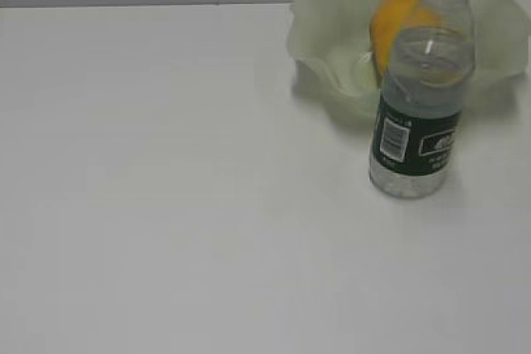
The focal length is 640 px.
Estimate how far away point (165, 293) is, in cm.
42.8
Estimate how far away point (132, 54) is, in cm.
62.6
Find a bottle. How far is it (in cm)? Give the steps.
Location: (428, 74)
Opposite edges: (389, 64), (467, 85)
Size in pixels = √((467 − 389)² + (85 − 64)²) = 81 px
Real size ≈ 5.2 cm
Depth = focal length × real size ÷ size in pixels = 640 × 5.2 ÷ 81 = 41.1 cm
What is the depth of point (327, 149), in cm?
52.6
